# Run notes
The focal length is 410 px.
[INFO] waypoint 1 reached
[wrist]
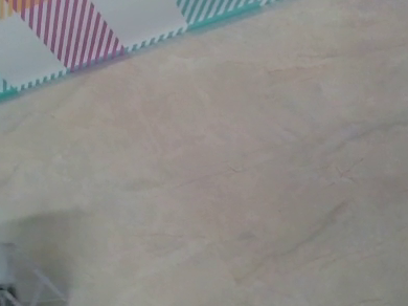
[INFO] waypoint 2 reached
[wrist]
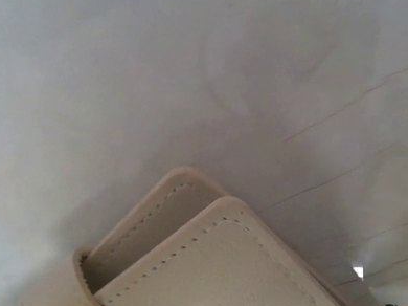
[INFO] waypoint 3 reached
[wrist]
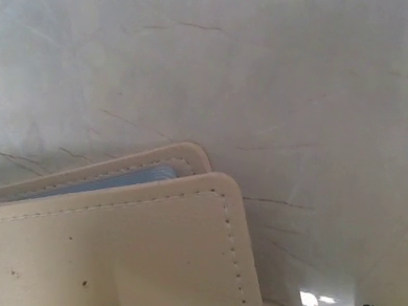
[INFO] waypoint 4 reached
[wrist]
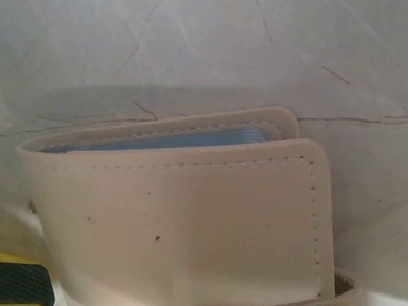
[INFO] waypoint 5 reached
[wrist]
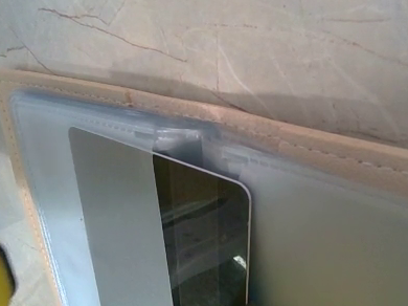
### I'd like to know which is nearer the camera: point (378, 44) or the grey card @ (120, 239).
point (378, 44)

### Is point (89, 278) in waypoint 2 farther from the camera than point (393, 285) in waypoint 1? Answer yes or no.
no

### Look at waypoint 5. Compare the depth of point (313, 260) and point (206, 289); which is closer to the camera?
point (313, 260)

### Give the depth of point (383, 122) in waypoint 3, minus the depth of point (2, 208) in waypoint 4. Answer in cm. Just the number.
-5.7

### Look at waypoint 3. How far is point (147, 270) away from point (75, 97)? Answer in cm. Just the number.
4.4

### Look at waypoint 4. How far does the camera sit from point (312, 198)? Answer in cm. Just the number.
8.5

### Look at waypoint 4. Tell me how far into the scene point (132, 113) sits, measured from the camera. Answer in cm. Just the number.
10.7

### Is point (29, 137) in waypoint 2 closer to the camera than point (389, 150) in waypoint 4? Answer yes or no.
no

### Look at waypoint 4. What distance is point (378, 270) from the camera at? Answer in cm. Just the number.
9.5

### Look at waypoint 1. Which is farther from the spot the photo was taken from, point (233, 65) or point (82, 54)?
point (82, 54)

